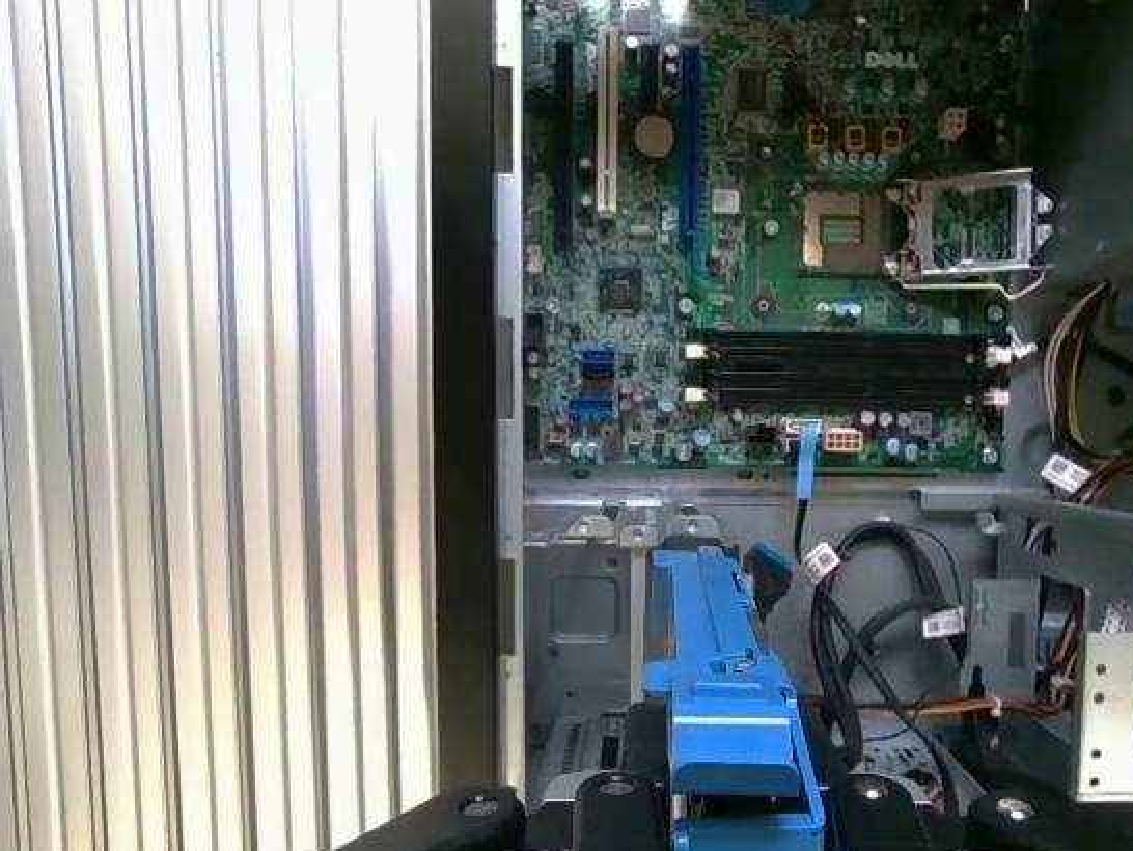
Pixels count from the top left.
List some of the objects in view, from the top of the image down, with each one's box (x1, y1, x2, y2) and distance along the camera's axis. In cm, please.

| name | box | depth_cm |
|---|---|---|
| green computer motherboard | [523, 0, 1021, 473] | 40.7 |
| black RAM slot | [550, 39, 577, 251] | 39.9 |
| black RAM slot | [703, 332, 996, 409] | 40.7 |
| black cable | [809, 523, 967, 814] | 40.6 |
| black cable | [840, 598, 952, 681] | 41.4 |

